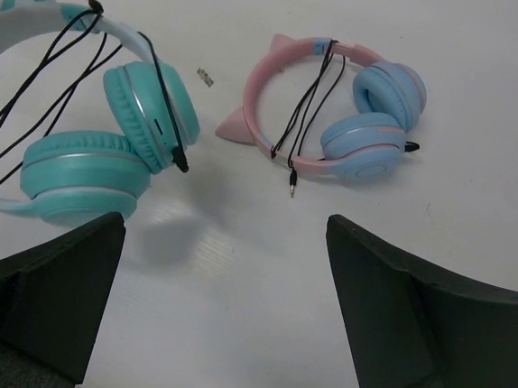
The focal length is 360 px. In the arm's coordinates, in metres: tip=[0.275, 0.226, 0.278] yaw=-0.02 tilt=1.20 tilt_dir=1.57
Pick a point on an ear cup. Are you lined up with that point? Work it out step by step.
Ear cup: pixel (390, 88)
Going straight down, the gripper lands at: (243, 269)
Error right in the picture ≈ 0.158 m
Error up in the picture ≈ 0.182 m
Picture right, in the arm's axes = (cos(yaw), sin(yaw)) = (cos(-0.02), sin(-0.02)) = (1.000, -0.020)
Picture up, in the arm's axes = (-sin(yaw), cos(yaw)) = (0.020, 1.000)
Move = error right × picture right + error up × picture up = 0.158 × (1.000, -0.020) + 0.182 × (0.020, 1.000) = (0.162, 0.179) m
Goal = tip + move = (0.275, 0.226) + (0.162, 0.179) = (0.437, 0.405) m
Length of the move = √(0.162² + 0.179²) = 0.241 m
Lined up (within 0.02 m)? 0.241 ≥ 0.02, so no
